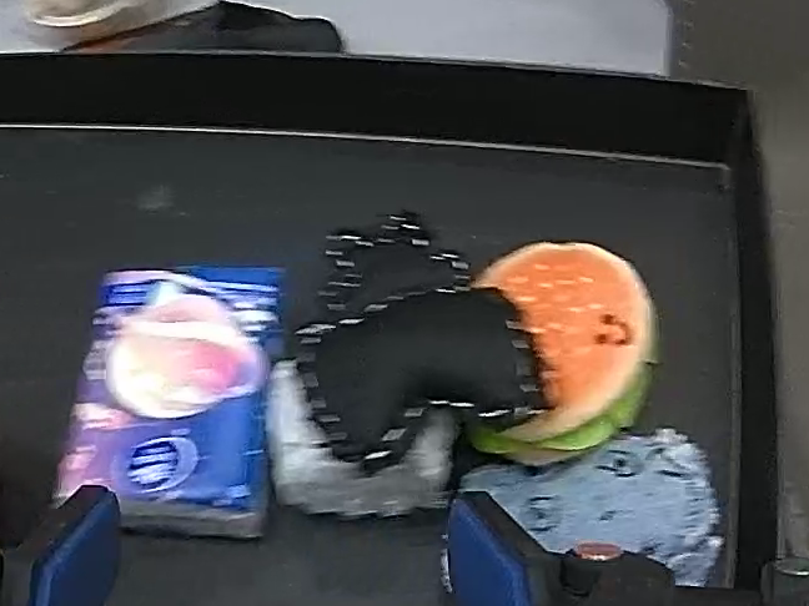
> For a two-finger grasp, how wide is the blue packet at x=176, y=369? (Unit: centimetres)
Roughly 5.1 centimetres.
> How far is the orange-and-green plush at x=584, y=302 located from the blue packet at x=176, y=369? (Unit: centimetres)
Roughly 10.7 centimetres.
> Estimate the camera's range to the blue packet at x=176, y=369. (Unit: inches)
Roughly 9.6 inches.
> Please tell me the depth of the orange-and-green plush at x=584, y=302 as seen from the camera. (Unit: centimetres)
Roughly 22.2 centimetres.
